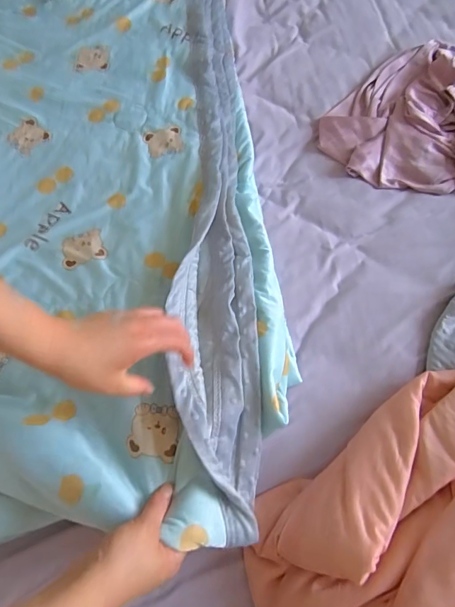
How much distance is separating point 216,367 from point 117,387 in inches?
5.54

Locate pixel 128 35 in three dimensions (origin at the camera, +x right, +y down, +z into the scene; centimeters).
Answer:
(-18.0, -49.1, 71.9)

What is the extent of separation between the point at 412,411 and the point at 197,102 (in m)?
0.560

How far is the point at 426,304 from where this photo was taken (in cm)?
56.3

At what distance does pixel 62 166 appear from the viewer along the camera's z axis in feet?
2.058

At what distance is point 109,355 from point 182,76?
54.1 centimetres

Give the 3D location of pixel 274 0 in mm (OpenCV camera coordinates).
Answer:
(96, -616, 778)

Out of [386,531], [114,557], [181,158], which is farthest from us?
[181,158]

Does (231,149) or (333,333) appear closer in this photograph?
(333,333)

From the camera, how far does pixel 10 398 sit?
0.514 m

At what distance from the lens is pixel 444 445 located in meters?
0.443

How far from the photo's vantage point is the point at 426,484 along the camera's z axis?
0.426m

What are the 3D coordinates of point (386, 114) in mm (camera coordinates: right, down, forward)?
(270, -324, 657)

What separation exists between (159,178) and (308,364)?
35.6 centimetres

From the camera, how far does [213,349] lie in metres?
0.511

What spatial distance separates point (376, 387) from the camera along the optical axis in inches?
20.73

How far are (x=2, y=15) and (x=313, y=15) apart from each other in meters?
0.593

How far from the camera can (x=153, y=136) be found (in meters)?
0.634

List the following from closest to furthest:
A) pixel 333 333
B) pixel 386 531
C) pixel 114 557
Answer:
1. pixel 114 557
2. pixel 386 531
3. pixel 333 333

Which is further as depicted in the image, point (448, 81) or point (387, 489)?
point (448, 81)

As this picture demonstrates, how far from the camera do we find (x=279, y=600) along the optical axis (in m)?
0.436

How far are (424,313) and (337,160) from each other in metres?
0.285
